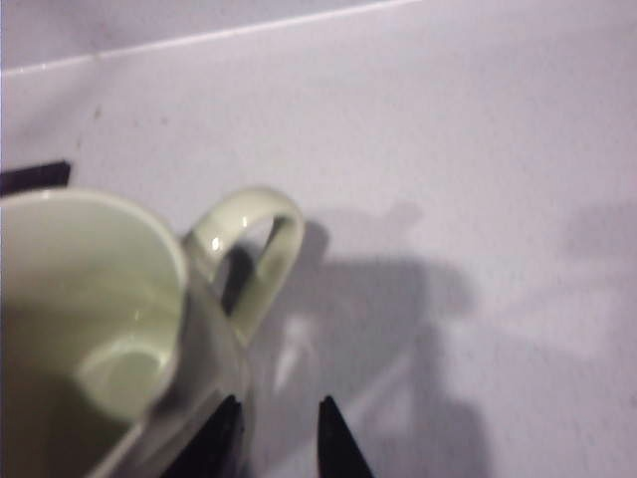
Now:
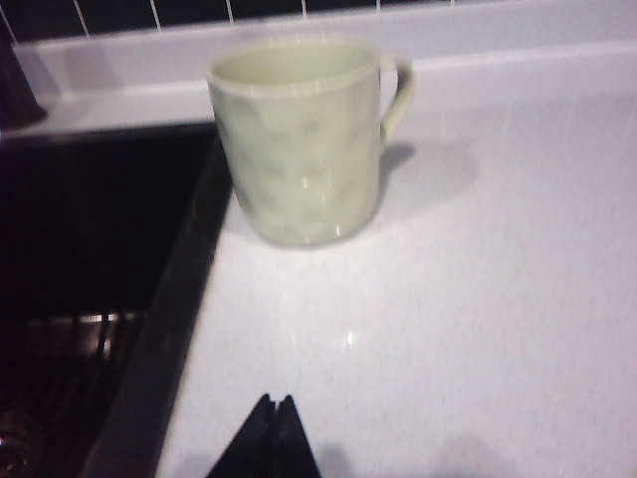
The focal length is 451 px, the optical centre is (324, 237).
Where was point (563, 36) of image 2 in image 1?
out of view
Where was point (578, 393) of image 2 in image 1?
out of view
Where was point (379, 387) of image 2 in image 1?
out of view
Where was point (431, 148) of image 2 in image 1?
[352, 234]
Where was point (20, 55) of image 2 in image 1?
out of view
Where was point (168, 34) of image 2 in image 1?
out of view
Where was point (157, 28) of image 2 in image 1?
out of view
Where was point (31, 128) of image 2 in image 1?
out of view
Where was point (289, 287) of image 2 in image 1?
out of view
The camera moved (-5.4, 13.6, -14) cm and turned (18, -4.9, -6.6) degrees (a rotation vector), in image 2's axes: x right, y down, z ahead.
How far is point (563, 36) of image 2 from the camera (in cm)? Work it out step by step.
Match in image 1: out of view, so can't triangulate
Depth by eye ≈ 48.4 cm
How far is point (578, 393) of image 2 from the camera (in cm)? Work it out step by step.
Match in image 1: out of view, so can't triangulate
Depth by eye ≈ 17.6 cm
